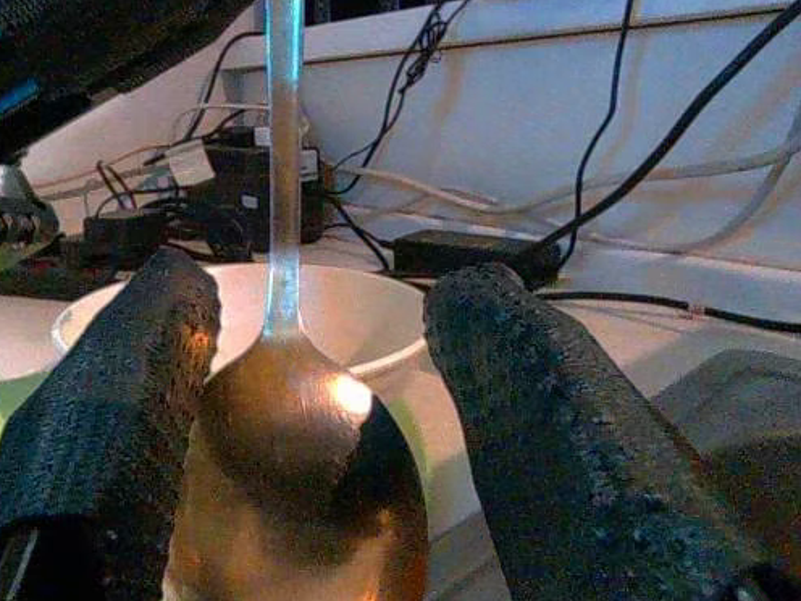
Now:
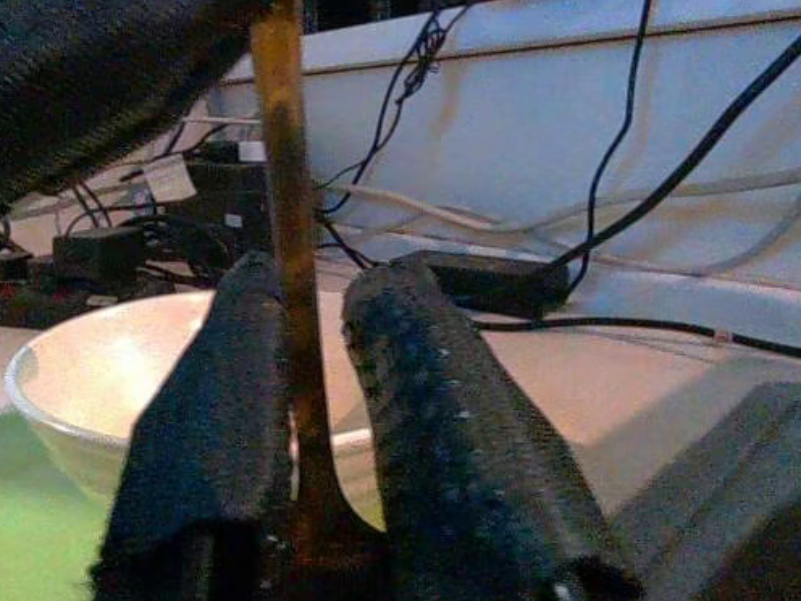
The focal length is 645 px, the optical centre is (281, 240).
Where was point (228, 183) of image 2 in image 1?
[244, 166]
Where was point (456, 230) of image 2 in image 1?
[458, 211]
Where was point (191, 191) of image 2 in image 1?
[210, 174]
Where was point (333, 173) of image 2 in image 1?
[343, 156]
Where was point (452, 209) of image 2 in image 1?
[454, 191]
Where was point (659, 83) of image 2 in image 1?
[642, 73]
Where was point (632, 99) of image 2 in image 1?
[616, 88]
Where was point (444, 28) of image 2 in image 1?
[446, 20]
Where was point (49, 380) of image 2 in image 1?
hidden
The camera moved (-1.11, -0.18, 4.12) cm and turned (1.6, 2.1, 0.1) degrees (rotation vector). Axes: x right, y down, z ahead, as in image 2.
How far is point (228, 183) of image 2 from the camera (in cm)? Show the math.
Same point in image 1: (244, 166)
Lens distortion: small
Without the rotation = (244, 166) rotated by (-1.6, -2.1, -0.1) degrees = (220, 184)
Parallax in x = 220 - 228 = -8 px, too small to triangulate
Estimated depth: about 64.9 cm
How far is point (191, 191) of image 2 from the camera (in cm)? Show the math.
Same point in image 1: (210, 174)
Lens distortion: small
Without the rotation = (210, 174) rotated by (-1.6, -2.1, -0.1) degrees = (186, 192)
Parallax in x = 186 - 191 = -5 px, too small to triangulate
Estimated depth: about 66.2 cm
